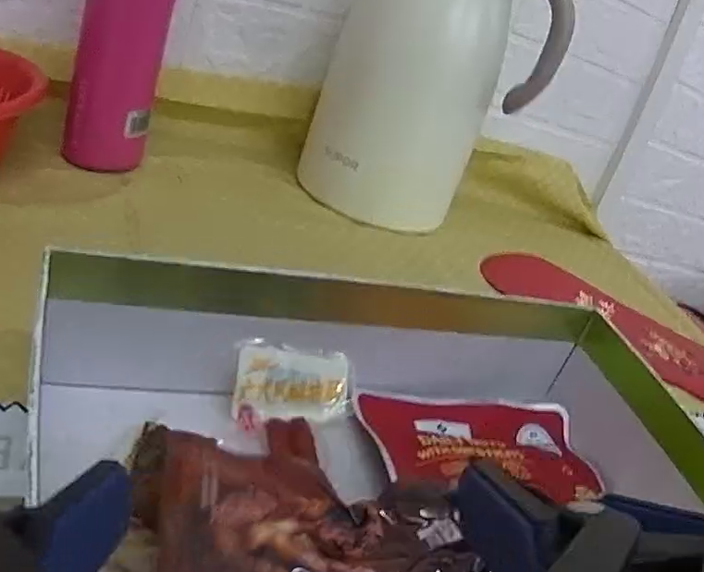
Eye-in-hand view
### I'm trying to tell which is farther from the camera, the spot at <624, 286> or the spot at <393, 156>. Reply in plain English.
The more distant is the spot at <624, 286>.

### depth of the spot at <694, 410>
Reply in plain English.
The camera is 446mm from the spot at <694, 410>.

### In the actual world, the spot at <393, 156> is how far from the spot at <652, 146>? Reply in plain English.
Around 401mm, point to point.

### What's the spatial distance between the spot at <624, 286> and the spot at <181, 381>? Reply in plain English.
Roughly 458mm in a straight line.

